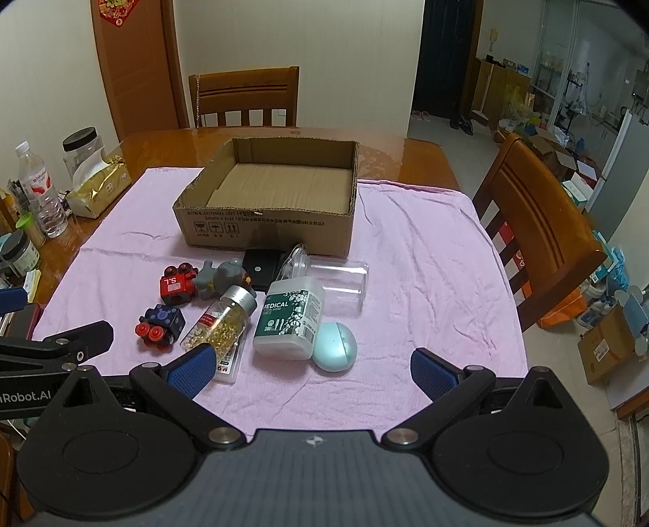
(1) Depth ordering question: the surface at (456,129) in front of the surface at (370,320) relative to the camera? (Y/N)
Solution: N
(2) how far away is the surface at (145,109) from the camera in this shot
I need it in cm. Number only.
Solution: 160.2
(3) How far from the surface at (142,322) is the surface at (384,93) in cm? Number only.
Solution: 219.1
